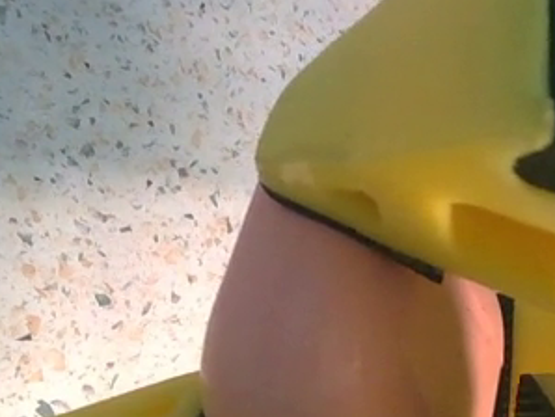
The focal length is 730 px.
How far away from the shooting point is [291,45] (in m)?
0.240

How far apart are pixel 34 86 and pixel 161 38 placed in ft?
0.136

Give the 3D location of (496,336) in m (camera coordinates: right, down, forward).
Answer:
(0.030, 0.017, 0.097)

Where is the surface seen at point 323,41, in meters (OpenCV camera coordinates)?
(0.016, -0.059, 0.255)

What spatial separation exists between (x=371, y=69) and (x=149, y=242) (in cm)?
13.1

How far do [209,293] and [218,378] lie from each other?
0.126 metres

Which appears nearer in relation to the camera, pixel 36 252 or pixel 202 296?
pixel 36 252

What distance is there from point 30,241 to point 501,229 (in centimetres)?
12.6

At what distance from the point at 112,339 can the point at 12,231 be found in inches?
1.37

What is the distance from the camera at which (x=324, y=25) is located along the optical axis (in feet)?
0.839

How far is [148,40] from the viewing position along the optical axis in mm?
195

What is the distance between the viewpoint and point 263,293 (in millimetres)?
75

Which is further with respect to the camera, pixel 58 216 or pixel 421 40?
pixel 58 216

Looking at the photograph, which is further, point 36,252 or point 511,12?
point 36,252

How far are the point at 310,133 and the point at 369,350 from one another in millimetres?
23

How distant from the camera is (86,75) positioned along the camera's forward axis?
7.08 inches

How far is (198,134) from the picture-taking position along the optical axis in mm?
205

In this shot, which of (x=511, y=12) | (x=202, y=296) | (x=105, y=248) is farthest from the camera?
(x=202, y=296)

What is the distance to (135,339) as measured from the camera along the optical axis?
0.183m

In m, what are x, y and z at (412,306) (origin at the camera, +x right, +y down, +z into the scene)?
(0.014, 0.010, 0.076)

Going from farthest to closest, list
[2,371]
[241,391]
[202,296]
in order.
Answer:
[202,296]
[2,371]
[241,391]

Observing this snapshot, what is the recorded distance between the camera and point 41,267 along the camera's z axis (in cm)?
16.7

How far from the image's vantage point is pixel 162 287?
0.190m
